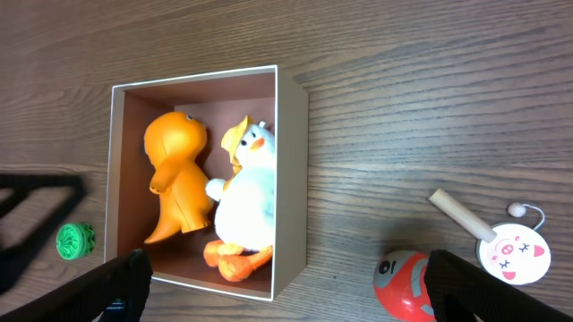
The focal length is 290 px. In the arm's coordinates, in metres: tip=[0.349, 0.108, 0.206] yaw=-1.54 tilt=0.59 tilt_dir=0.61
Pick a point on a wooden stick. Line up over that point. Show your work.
Wooden stick: at (454, 209)
Going straight down, the gripper lands at: (357, 205)
Gap right in the picture ~ 0.085 m
Gap up in the picture ~ 0.001 m
Picture right, in the arm's axes = (cos(yaw), sin(yaw)) = (cos(-1.54), sin(-1.54)) = (0.031, -1.000)
Picture up, in the arm's axes = (-sin(yaw), cos(yaw)) = (1.000, 0.031)
Move = gap right * picture right + gap up * picture up = 0.085 * (0.031, -1.000) + 0.001 * (1.000, 0.031) = (0.004, -0.085) m
Target = tip + move = (0.349, 0.108) + (0.004, -0.085) = (0.353, 0.023) m
Length of the move = sqrt(0.004**2 + (-0.085)**2) = 0.085 m
Already lined up (within 0.02 m)? 0.085 >= 0.02, so no
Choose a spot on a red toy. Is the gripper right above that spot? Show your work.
Red toy: at (400, 268)
Going straight down, the gripper lands at: (357, 205)
Gap right in the picture ~ 0.040 m
Gap up in the picture ~ -0.044 m
Picture right, in the arm's axes = (cos(yaw), sin(yaw)) = (cos(-1.54), sin(-1.54)) = (0.031, -1.000)
Picture up, in the arm's axes = (-sin(yaw), cos(yaw)) = (1.000, 0.031)
Move = gap right * picture right + gap up * picture up = 0.040 * (0.031, -1.000) + (-0.044) * (1.000, 0.031) = (-0.043, -0.041) m
Target = tip + move = (0.349, 0.108) + (-0.043, -0.041) = (0.306, 0.067) m
Length of the move = sqrt((-0.043)**2 + (-0.041)**2) = 0.059 m
Lined up (within 0.02 m)? 0.059 >= 0.02, so no
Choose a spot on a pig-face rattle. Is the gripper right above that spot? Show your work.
Pig-face rattle: at (514, 258)
Going straight down, the gripper lands at: (357, 205)
Gap right in the picture ~ 0.129 m
Gap up in the picture ~ -0.037 m
Picture right, in the arm's axes = (cos(yaw), sin(yaw)) = (cos(-1.54), sin(-1.54)) = (0.031, -1.000)
Picture up, in the arm's axes = (-sin(yaw), cos(yaw)) = (1.000, 0.031)
Move = gap right * picture right + gap up * picture up = 0.129 * (0.031, -1.000) + (-0.037) * (1.000, 0.031) = (-0.033, -0.130) m
Target = tip + move = (0.349, 0.108) + (-0.033, -0.130) = (0.316, -0.022) m
Length of the move = sqrt((-0.033)**2 + (-0.130)**2) = 0.134 m
Lined up (within 0.02 m)? 0.134 >= 0.02, so no
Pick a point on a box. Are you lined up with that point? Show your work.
Box: at (218, 97)
Going straight down, the gripper lands at: (357, 205)
Gap right in the picture ~ -0.154 m
Gap up in the picture ~ 0.121 m
Picture right, in the arm's axes = (cos(yaw), sin(yaw)) = (cos(-1.54), sin(-1.54)) = (0.031, -1.000)
Picture up, in the arm's axes = (-sin(yaw), cos(yaw)) = (1.000, 0.031)
Move = gap right * picture right + gap up * picture up = -0.154 * (0.031, -1.000) + 0.121 * (1.000, 0.031) = (0.116, 0.158) m
Target = tip + move = (0.349, 0.108) + (0.116, 0.158) = (0.465, 0.266) m
Length of the move = sqrt(0.116**2 + 0.158**2) = 0.196 m
Lined up (within 0.02 m)? 0.196 >= 0.02, so no
